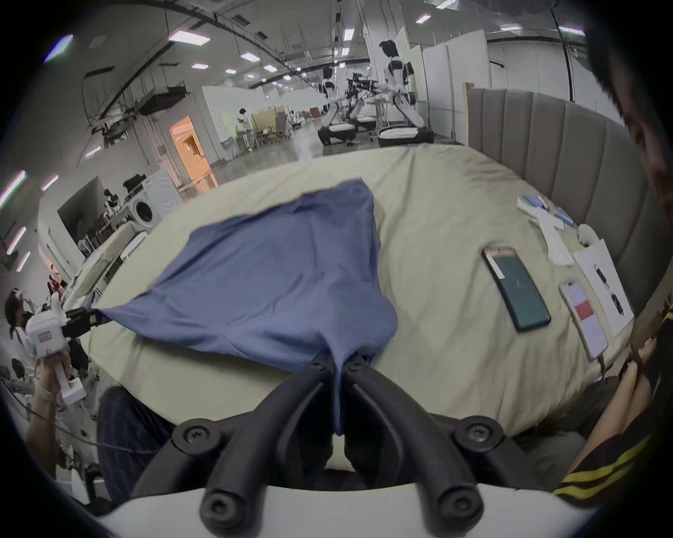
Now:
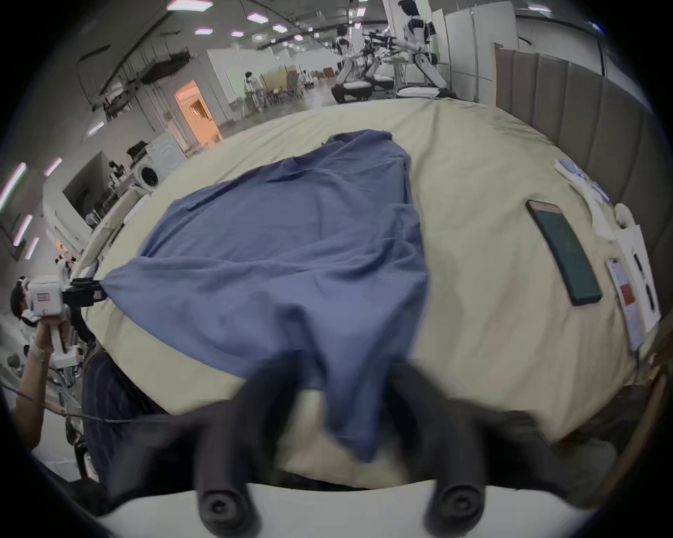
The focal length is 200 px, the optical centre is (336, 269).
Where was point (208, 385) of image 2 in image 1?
[236, 410]
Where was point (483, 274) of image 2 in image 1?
[438, 318]
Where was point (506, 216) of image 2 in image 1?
[463, 267]
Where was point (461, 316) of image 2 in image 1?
[420, 350]
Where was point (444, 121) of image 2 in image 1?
[419, 173]
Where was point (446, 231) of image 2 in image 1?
[411, 287]
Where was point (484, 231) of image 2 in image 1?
[442, 283]
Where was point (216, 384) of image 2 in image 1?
[244, 409]
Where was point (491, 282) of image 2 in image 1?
[444, 323]
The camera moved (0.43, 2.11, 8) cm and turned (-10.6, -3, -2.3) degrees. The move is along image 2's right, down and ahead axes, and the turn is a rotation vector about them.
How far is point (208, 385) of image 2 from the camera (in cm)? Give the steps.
In image 1: (236, 410)
Lens distortion: too large to triangulate
Estimated depth ≈ 15.1 cm
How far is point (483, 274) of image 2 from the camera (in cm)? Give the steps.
In image 1: (438, 318)
Lens distortion: too large to triangulate
Estimated depth ≈ 15.8 cm
